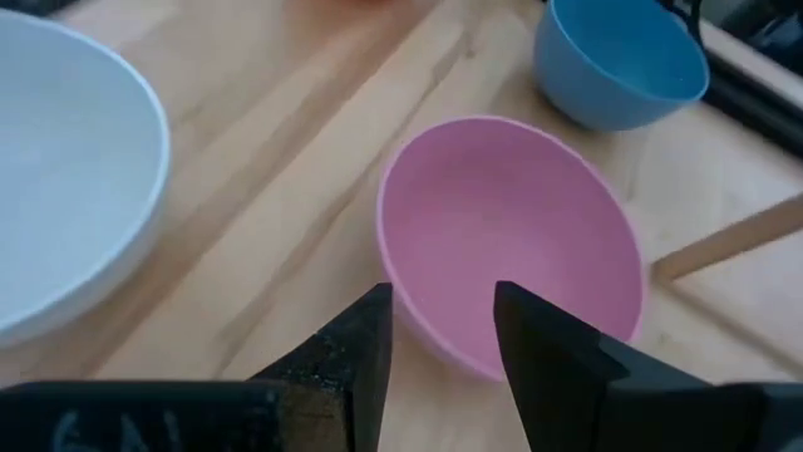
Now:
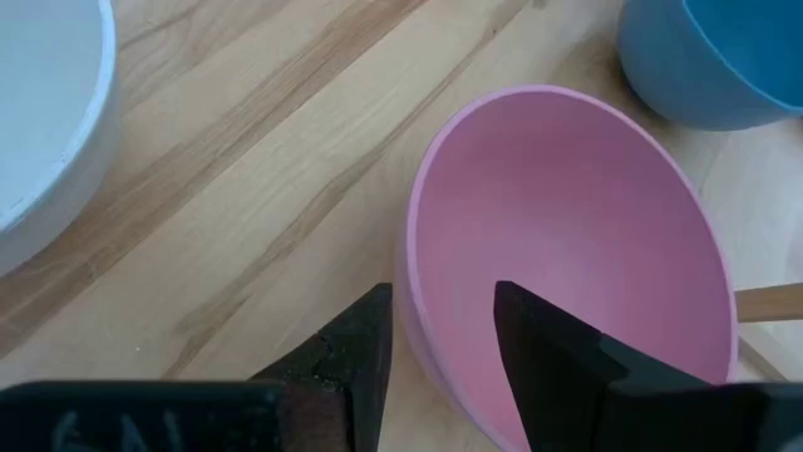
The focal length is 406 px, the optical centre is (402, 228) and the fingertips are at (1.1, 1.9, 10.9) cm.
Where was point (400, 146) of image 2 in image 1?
[373, 178]
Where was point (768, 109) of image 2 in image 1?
[659, 107]
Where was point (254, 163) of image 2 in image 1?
[262, 207]
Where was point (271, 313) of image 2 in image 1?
[289, 319]
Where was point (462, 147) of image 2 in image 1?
[416, 169]
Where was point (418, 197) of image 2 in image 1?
[381, 214]
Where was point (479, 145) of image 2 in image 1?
[430, 165]
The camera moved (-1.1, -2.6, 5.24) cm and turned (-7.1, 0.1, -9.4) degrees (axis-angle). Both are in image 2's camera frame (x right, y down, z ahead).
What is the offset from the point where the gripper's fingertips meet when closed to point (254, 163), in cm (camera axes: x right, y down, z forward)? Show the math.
In image 1: (262, 207)
Lens distortion: small
Without the rotation = (262, 207) rotated by (7.1, -0.1, 9.4) degrees = (268, 133)
Parallax in y = 133 − 163 = -30 px
Pixels from centre = 133 − 228 = -95 px
Depth = (focal length × move down − pixels from centre × move ahead) / parallax = (406 × (-2.6) − (-95) × 5.24) / (-30) = (-1055.6 − (-497.8)) / (-30) = -557.8 / (-30) = 18.6 cm
Right of the camera = (x − centre x) × depth / focal length = (254 − 402) × 18.6 / 406 = -6.8 cm
Down from the camera = (y − centre y) × depth / focal length = (163 − 228) × 18.6 / 406 = -3.0 cm
From the fingertips = (right, down, depth) − fingertips = (-6.8, -3.0, 18.6) − (1.1, 1.9, 10.9) = (-7.9, -4.9, 7.7) cm
Between the fingers? no
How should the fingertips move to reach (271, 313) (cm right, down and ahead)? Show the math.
In image 1: (289, 319)
Lens distortion: small
Without the rotation = (289, 319) rotated by (7.1, -0.1, 9.4) degrees = (281, 248)
Parallax in y = 248 − 313 = -65 px
Pixels from centre = 248 − 228 = 20 px
Depth = (focal length × move down − pixels from centre × move ahead) / parallax = (406 × (-2.6) − 20 × 5.24) / (-65) = (-1055.6 − 104.8) / (-65) = -1160.4 / (-65) = 17.9 cm
Right of the camera = (x − centre x) × depth / focal length = (271 − 402) × 17.9 / 406 = -5.8 cm
Down from the camera = (y − centre y) × depth / focal length = (313 − 228) × 17.9 / 406 = 3.7 cm
From the fingertips = (right, down, depth) − fingertips = (-5.8, 3.7, 17.9) − (1.1, 1.9, 10.9) = (-6.9, 1.8, 7.0) cm
Between the fingers? no
